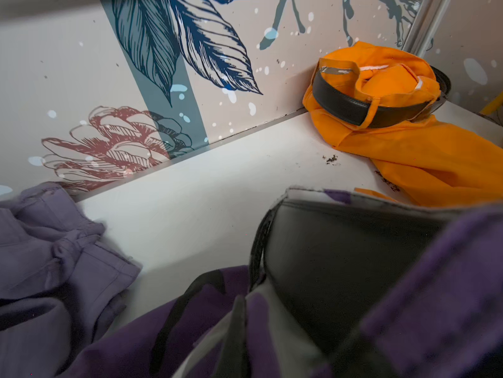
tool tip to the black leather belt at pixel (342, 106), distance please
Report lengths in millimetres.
329

